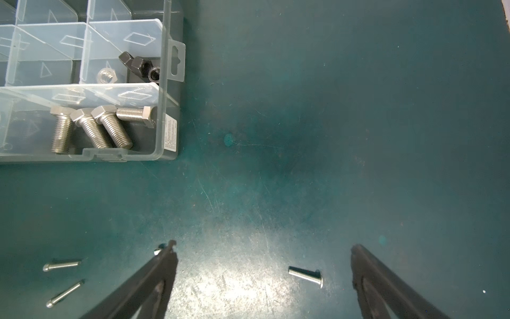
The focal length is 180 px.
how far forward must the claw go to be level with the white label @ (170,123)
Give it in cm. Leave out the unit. 13.1
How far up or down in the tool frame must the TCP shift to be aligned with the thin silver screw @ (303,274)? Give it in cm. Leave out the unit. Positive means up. -11.6
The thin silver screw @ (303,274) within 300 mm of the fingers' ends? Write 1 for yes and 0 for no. 1
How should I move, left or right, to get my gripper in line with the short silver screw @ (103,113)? left
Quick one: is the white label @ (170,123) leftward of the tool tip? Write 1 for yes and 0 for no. 1
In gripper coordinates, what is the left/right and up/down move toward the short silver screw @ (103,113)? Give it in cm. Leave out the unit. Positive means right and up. (-17.9, 3.4)
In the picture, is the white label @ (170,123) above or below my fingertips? above
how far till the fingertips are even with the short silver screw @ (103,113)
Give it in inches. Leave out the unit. 5.6
